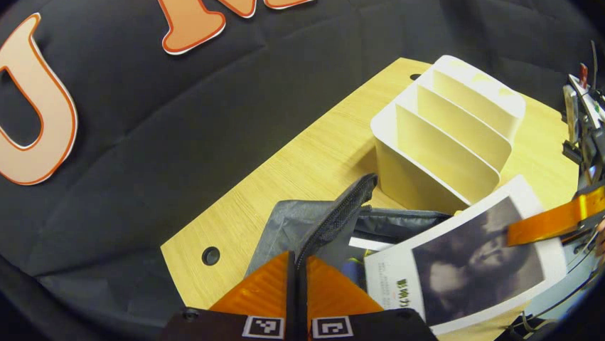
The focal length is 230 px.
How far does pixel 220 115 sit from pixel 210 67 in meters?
0.120

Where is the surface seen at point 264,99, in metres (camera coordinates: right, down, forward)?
(-0.085, -0.184, 0.490)

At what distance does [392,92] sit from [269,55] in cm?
43.2

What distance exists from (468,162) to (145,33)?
57.9cm

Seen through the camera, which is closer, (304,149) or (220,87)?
(220,87)

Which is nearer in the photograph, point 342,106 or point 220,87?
point 220,87

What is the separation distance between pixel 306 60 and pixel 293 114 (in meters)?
0.168

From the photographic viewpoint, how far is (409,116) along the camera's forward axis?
1.171 ft

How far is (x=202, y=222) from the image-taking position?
1.832 ft

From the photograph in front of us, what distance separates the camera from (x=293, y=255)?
13.3cm

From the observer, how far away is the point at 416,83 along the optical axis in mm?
390

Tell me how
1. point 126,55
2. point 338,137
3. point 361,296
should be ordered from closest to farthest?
1. point 361,296
2. point 126,55
3. point 338,137

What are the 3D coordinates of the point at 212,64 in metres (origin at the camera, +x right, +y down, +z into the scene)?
(-0.163, -0.220, 0.350)

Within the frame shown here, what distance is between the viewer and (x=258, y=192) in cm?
57.2

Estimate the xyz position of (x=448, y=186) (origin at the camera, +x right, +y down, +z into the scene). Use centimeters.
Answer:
(20.7, 2.8, 27.4)

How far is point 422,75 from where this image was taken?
39.7cm

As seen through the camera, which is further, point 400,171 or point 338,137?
point 338,137

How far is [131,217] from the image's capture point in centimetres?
41.1

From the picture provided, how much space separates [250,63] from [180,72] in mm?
146

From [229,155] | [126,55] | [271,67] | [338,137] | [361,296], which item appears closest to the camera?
[361,296]

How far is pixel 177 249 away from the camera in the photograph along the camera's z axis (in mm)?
524

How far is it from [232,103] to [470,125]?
492mm

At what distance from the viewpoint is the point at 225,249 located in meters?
0.490
